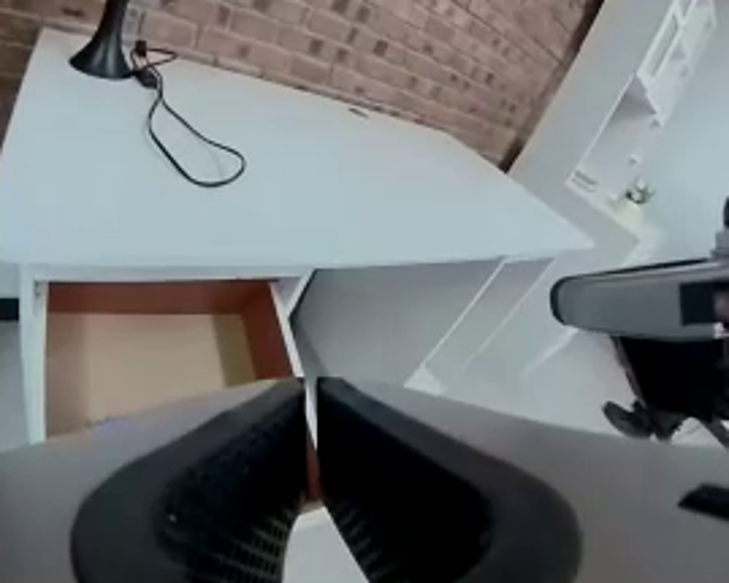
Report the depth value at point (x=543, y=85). It's 1.565 meters away.
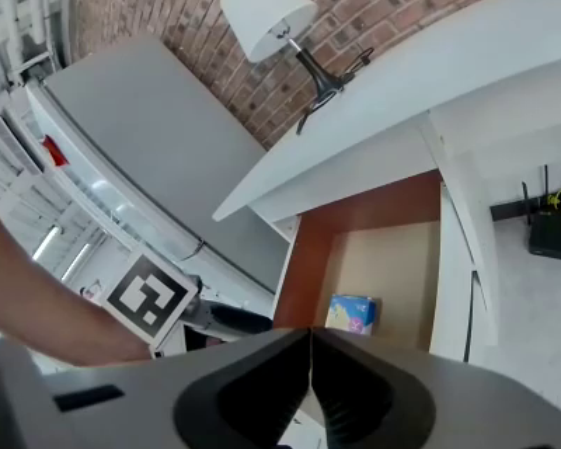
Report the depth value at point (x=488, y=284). It's 0.237 meters away.
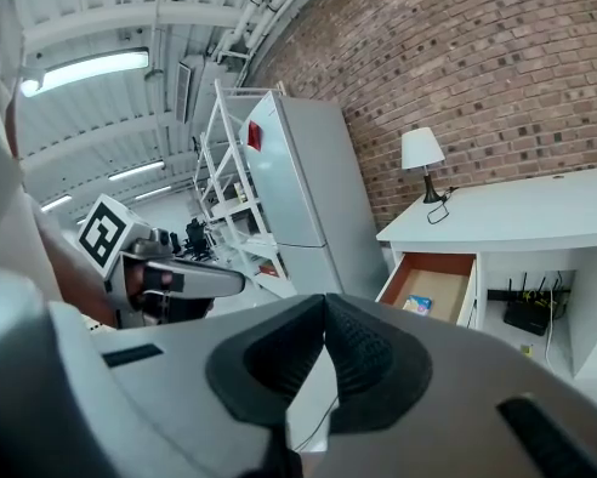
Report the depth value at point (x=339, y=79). It's 0.990 meters away.
